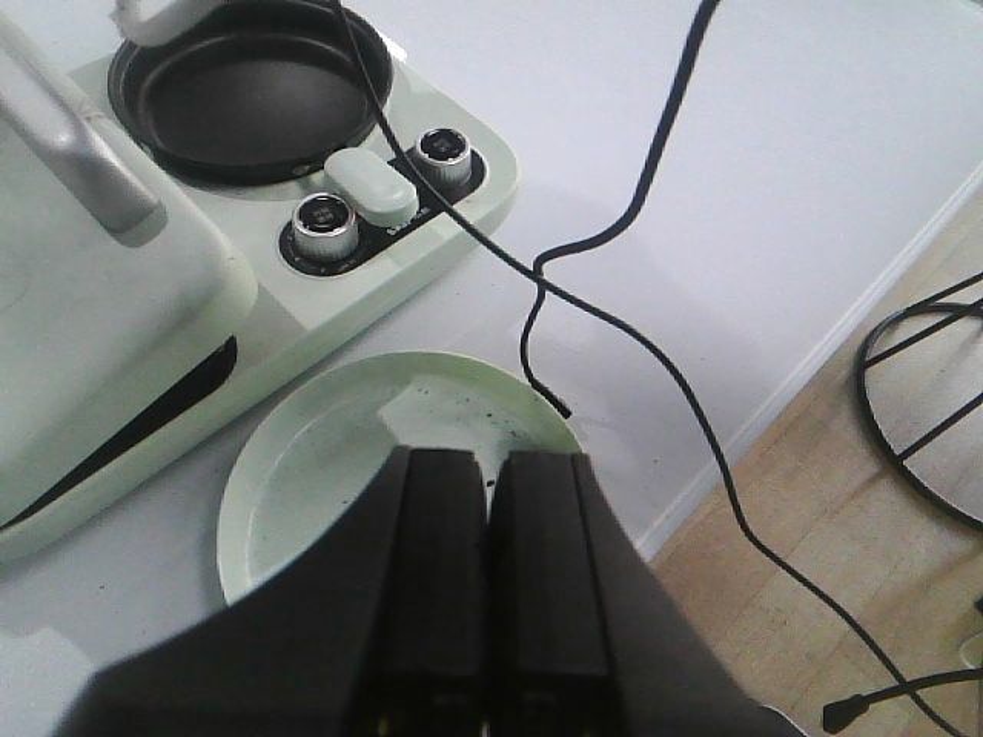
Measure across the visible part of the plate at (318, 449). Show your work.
Physical span ≈ 16.7 cm
Edge pixels: (221, 512), (521, 382)
Span in pixels = √((521 - 221)² + (512 - 382)²) = 327 px
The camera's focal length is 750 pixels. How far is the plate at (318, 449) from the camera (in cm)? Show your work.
Distance from the camera = focal length · physical span / span in pixels = 750 · 16.7 / 327 = 38.3 cm
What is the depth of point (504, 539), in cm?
9.5
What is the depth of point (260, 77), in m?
0.500
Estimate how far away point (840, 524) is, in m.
1.219
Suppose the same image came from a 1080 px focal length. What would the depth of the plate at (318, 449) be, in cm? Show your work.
Distance from the camera = focal length · physical span / span in pixels = 1080 · 16.7 / 327 = 55.2 cm
